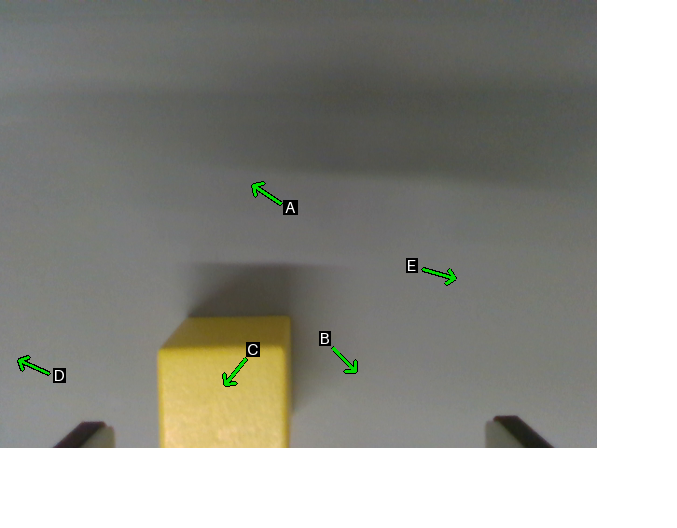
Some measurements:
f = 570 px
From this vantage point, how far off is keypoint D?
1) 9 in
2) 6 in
1)
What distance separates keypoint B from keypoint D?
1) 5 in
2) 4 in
1)
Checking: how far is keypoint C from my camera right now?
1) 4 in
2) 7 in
2)
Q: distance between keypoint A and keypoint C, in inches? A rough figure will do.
3 in
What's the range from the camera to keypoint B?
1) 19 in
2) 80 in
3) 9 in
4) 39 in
3)
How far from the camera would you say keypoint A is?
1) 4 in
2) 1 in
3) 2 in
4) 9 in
4)
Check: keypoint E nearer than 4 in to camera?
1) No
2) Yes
1)
